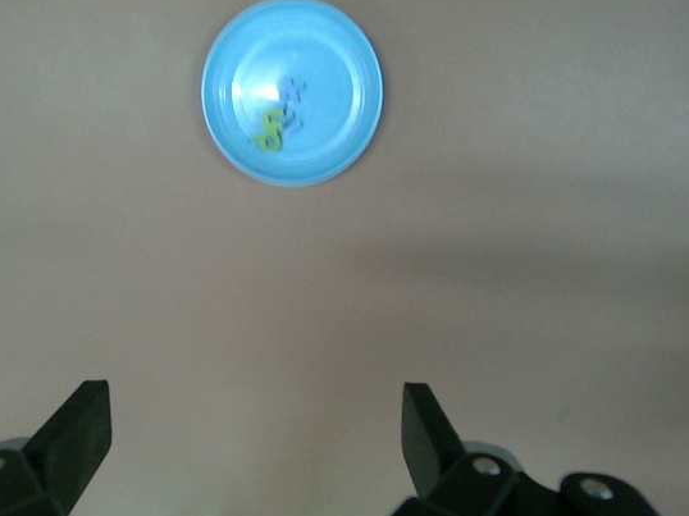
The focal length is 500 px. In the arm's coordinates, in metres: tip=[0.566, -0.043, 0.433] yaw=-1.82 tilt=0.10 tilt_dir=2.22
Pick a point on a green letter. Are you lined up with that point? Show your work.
Green letter: pixel (272, 132)
Spot straight below the gripper: (301, 214)
Error right in the image ≈ -0.032 m
Error up in the image ≈ 0.098 m
Image right, in the arm's axes = (cos(yaw), sin(yaw)) = (cos(-1.82), sin(-1.82)) = (-0.247, -0.969)
Image up, in the arm's axes = (-sin(yaw), cos(yaw)) = (0.969, -0.247)
Move = error right · image right + error up · image up = -0.032 · (-0.247, -0.969) + 0.098 · (0.969, -0.247) = (0.103, 0.007) m
New position = tip + move = (0.566, -0.043) + (0.103, 0.007) = (0.669, -0.036) m
Distance to move = √(0.103² + 0.007²) = 0.103 m
Lined up (within 0.02 m)? 0.103 ≥ 0.02, so no
